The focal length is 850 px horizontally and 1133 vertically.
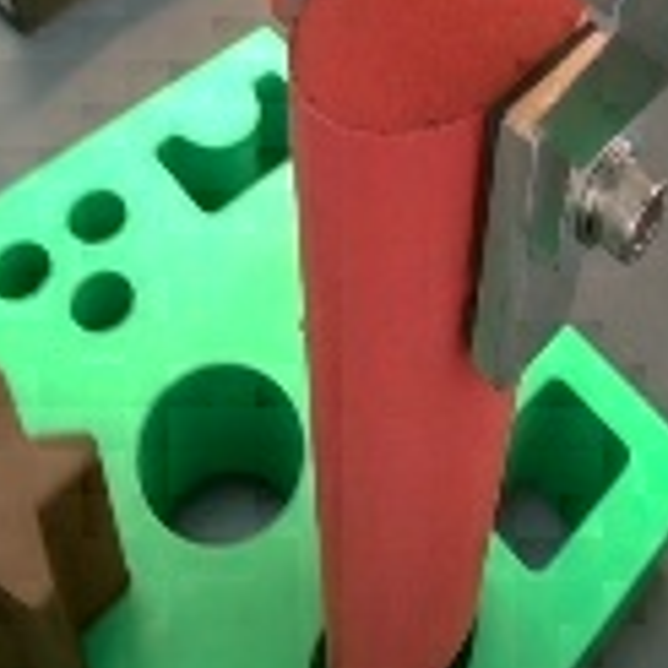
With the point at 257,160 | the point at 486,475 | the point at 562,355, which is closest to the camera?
the point at 486,475

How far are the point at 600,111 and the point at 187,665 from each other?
0.17 metres

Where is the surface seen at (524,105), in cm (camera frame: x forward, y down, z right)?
(12.0, -2.4, 2.7)

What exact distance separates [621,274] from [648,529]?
0.467 feet

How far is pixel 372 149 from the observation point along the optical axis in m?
0.13

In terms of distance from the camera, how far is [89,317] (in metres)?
0.31

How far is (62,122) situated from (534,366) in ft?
0.81

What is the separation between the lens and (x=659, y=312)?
37.3 cm

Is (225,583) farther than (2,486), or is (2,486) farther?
(225,583)

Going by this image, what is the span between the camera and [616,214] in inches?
4.56

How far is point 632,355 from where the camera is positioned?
0.36 metres

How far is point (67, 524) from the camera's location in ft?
0.69

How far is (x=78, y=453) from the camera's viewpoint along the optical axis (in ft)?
0.68

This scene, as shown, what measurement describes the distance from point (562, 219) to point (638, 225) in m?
0.01

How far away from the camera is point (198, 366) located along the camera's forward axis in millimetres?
285

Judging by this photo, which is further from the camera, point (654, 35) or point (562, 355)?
point (562, 355)

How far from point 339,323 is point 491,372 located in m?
0.03

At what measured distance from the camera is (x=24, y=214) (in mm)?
315

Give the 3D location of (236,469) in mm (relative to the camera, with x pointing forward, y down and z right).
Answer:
(319, 38, -36)

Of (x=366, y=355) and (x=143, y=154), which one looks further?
(x=143, y=154)

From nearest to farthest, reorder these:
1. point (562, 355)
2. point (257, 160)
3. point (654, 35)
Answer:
point (654, 35) < point (562, 355) < point (257, 160)

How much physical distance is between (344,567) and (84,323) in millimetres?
152

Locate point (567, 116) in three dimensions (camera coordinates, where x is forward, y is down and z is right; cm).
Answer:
(11.8, -2.2, 3.2)
